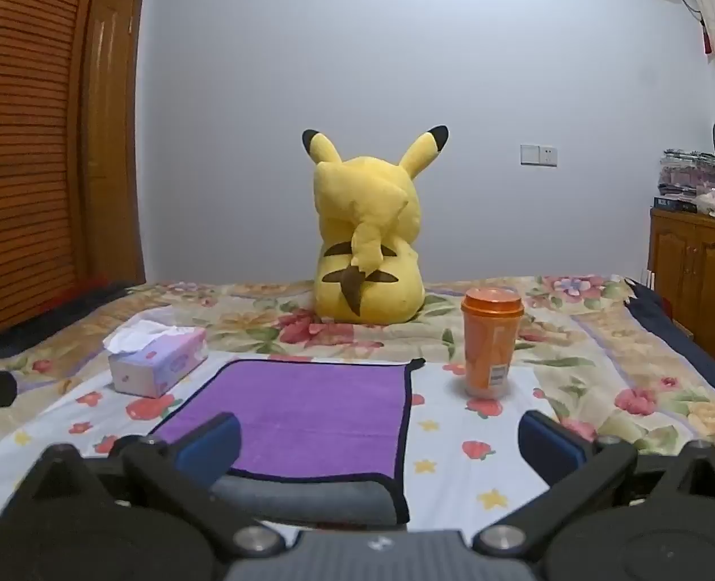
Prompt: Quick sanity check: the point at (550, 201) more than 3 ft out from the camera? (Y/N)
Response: Y

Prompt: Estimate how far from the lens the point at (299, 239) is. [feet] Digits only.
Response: 6.3

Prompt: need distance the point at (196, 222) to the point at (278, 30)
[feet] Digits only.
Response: 3.3

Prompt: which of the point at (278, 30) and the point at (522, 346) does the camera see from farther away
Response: point at (278, 30)

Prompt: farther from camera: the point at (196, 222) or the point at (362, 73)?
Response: point at (196, 222)

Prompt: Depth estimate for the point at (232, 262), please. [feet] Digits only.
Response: 6.6

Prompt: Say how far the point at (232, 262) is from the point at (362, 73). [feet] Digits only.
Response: 3.5

